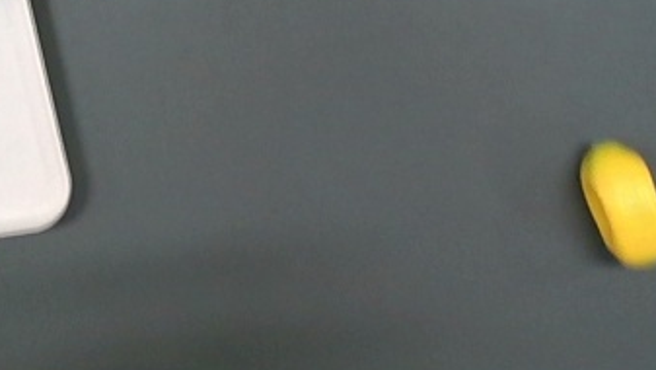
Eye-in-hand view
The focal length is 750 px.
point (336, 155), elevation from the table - 0.0cm
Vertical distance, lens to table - 51.6cm
